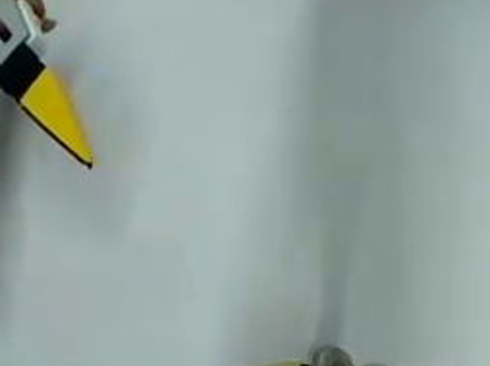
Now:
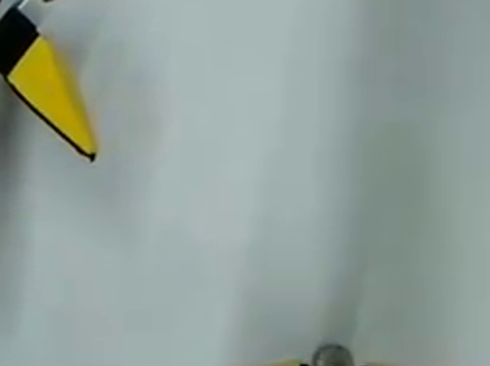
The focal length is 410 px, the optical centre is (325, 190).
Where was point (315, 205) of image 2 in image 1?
[276, 208]
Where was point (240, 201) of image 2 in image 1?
[213, 206]
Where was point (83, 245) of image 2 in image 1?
[78, 247]
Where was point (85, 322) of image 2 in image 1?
[80, 314]
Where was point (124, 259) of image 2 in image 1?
[114, 257]
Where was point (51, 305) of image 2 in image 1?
[48, 300]
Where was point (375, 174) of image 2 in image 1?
[327, 182]
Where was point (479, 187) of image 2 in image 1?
[418, 191]
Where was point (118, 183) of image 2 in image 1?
[110, 195]
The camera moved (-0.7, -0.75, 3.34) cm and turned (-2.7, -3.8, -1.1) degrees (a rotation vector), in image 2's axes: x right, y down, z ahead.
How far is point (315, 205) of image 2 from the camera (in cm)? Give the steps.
In image 1: (276, 208)
Lens distortion: small
Without the rotation = (276, 208) rotated by (2.7, 3.8, 1.1) degrees = (303, 188)
Parallax in y = 188 - 205 = -17 px
Pixels from centre = 188 - 190 = -2 px
Depth = (focal length * move down - pixels from centre * move ahead) / parallax = (410 * (-0.75) - (-2) * 3.34) / (-17) = (-307.5 - (-6.68)) / (-17) = -300.82 / (-17) = 17.7 cm
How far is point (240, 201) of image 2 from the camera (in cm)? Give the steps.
In image 1: (213, 206)
Lens distortion: small
Without the rotation = (213, 206) rotated by (2.7, 3.8, 1.1) degrees = (242, 185)
Parallax in y = 185 - 201 = -16 px
Pixels from centre = 185 - 190 = -5 px
Depth = (focal length * move down - pixels from centre * move ahead) / parallax = (410 * (-0.75) - (-5) * 3.34) / (-16) = (-307.5 - (-16.7)) / (-16) = -290.8 / (-16) = 18.2 cm
